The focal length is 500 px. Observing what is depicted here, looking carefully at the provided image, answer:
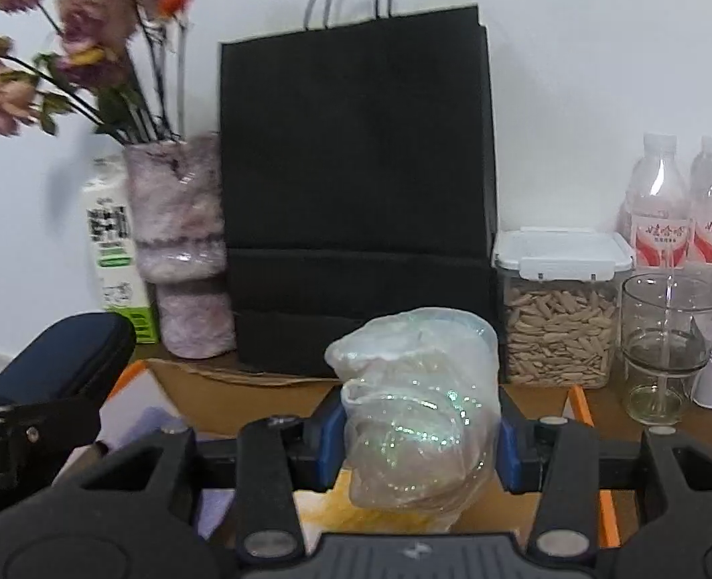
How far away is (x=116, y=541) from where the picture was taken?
54 mm

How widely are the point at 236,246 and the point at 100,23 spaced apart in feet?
0.832

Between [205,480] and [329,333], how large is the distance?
375mm

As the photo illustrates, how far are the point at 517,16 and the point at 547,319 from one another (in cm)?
29.7

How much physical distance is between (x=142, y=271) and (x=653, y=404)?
519mm

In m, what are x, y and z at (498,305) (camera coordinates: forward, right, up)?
(0.414, 0.121, -0.014)

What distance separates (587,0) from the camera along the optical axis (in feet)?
1.272

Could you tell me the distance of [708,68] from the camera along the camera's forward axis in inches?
14.32

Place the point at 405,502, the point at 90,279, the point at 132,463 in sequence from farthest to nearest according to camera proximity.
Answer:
the point at 90,279 > the point at 405,502 > the point at 132,463

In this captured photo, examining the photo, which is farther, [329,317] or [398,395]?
[329,317]

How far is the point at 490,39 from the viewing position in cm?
43.6

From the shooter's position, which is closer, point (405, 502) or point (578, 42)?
point (405, 502)

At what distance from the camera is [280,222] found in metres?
0.456

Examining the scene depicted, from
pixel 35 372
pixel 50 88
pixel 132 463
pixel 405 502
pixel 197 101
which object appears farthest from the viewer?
pixel 197 101

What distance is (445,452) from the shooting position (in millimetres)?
112

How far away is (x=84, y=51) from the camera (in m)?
0.358

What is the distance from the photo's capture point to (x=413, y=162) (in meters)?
0.392

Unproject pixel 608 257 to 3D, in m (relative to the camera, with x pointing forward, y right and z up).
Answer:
(0.371, 0.206, 0.026)

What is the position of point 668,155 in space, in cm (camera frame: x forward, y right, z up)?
(37.7, 28.0, 12.2)

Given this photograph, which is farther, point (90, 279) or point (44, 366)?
point (90, 279)

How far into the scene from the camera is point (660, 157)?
0.380m

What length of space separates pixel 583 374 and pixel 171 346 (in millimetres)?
445

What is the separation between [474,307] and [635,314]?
13.9 cm
